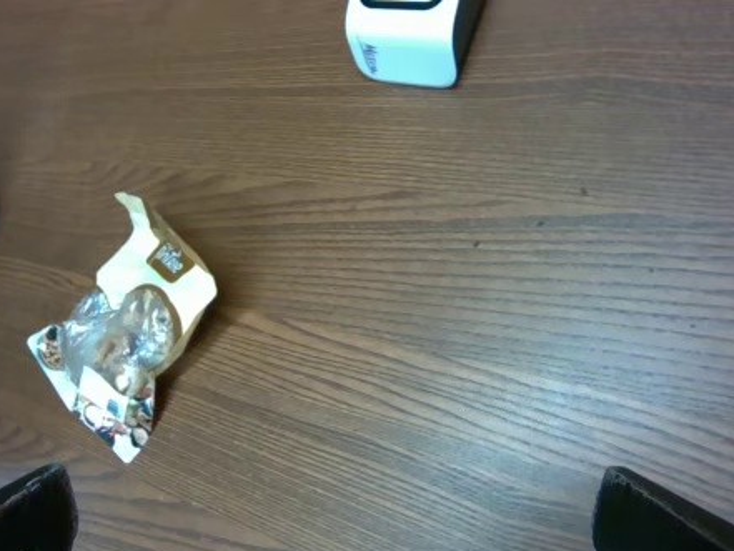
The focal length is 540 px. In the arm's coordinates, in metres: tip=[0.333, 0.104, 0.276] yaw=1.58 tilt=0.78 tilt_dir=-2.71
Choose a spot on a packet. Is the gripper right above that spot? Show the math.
Packet: pixel (105, 352)
Where the gripper would land: (499, 461)
Offset right in the picture ≈ -0.314 m
Offset up in the picture ≈ 0.084 m
Picture right, in the arm's axes = (cos(yaw), sin(yaw)) = (cos(1.58), sin(1.58)) = (-0.009, 1.000)
Picture up, in the arm's axes = (-sin(yaw), cos(yaw)) = (-1.000, -0.009)
Move = offset right × picture right + offset up × picture up = -0.314 × (-0.009, 1.000) + 0.084 × (-1.000, -0.009) = (-0.081, -0.315) m
Target = tip + move = (0.333, 0.104) + (-0.081, -0.315) = (0.252, -0.211) m
Length of the move = √((-0.081)² + (-0.315)²) = 0.325 m
Lined up (within 0.02 m)? 0.325 ≥ 0.02, so no
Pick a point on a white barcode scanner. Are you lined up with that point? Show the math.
White barcode scanner: pixel (408, 34)
Where the gripper would land: (499, 461)
Offset right in the picture ≈ -0.037 m
Offset up in the picture ≈ 0.301 m
Picture right, in the arm's axes = (cos(yaw), sin(yaw)) = (cos(1.58), sin(1.58)) = (-0.009, 1.000)
Picture up, in the arm's axes = (-sin(yaw), cos(yaw)) = (-1.000, -0.009)
Move = offset right × picture right + offset up × picture up = -0.037 × (-0.009, 1.000) + 0.301 × (-1.000, -0.009) = (-0.301, -0.040) m
Target = tip + move = (0.333, 0.104) + (-0.301, -0.040) = (0.032, 0.064) m
Length of the move = √((-0.301)² + (-0.040)²) = 0.304 m
Lined up (within 0.02 m)? 0.304 ≥ 0.02, so no
